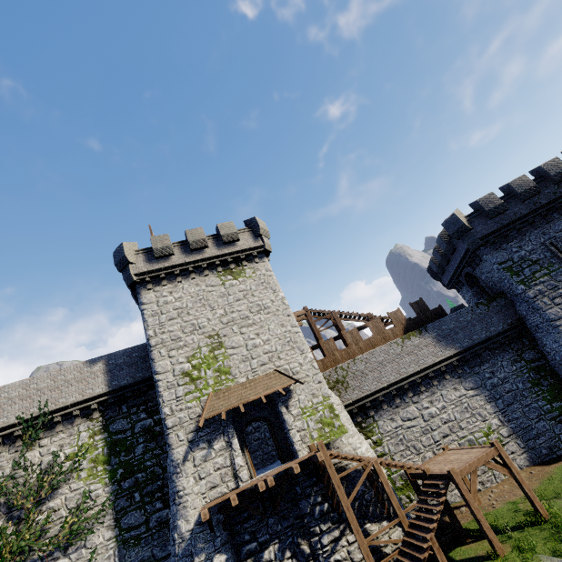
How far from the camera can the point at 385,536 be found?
14440 mm

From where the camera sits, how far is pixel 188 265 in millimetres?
21371

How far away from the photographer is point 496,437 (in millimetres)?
18995

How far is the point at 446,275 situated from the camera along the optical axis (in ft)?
99.1

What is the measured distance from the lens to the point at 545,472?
17.2m

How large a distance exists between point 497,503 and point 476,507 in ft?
16.2

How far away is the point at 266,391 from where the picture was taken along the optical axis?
17.1m

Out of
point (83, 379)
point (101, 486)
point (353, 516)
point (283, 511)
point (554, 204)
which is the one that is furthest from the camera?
point (554, 204)

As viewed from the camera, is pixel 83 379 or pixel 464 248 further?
pixel 464 248

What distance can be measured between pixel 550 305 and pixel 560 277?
2147 mm

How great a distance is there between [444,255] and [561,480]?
17.6 meters

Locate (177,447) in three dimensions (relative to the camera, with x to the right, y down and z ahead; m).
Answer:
(-5.56, 8.97, 15.52)

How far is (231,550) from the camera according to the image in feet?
45.7

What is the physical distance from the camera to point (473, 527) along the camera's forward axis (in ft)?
47.8

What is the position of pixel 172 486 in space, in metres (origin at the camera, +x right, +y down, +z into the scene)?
(-5.61, 10.56, 14.87)

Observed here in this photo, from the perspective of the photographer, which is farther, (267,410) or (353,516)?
(267,410)

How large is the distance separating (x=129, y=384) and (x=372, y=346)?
17.4 m

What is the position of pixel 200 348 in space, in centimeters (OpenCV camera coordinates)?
(-519, 438, 1857)

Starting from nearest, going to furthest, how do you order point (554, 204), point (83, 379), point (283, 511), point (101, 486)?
point (283, 511) < point (101, 486) < point (83, 379) < point (554, 204)

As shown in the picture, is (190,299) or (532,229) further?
(532,229)

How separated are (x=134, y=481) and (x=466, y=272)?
2997 cm

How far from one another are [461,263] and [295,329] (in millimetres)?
16680

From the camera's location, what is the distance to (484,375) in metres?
20.7
